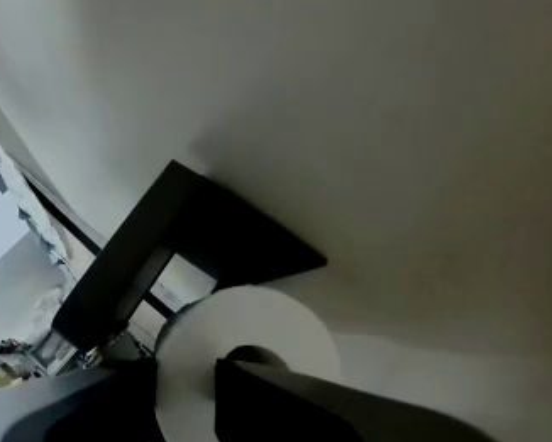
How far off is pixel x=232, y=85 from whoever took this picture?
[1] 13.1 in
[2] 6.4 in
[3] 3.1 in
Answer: 3
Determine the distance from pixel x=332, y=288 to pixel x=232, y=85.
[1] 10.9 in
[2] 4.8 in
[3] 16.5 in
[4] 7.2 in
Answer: 2
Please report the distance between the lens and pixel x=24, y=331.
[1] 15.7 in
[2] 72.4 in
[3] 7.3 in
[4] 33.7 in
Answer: 2
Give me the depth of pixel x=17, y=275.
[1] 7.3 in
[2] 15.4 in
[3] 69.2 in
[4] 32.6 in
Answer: 3
